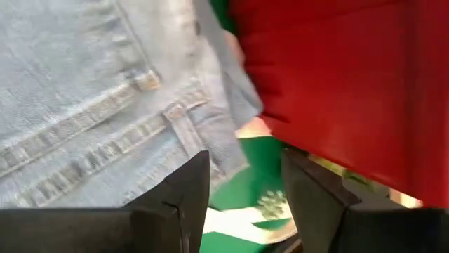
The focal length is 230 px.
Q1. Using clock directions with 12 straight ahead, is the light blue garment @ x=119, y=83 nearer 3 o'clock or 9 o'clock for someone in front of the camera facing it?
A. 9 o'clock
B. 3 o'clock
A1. B

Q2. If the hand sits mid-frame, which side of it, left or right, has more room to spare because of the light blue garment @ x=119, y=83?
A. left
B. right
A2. B

